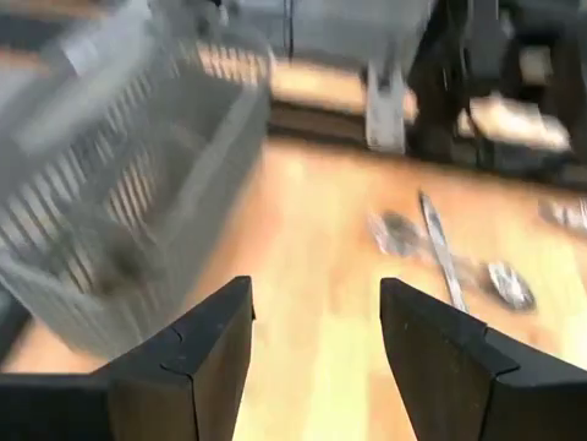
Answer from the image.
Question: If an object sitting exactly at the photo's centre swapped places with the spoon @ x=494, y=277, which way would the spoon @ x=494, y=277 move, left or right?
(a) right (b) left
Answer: b

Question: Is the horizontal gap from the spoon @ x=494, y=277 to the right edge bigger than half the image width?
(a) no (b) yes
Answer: a

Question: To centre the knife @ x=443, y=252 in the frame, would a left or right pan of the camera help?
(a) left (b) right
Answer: b

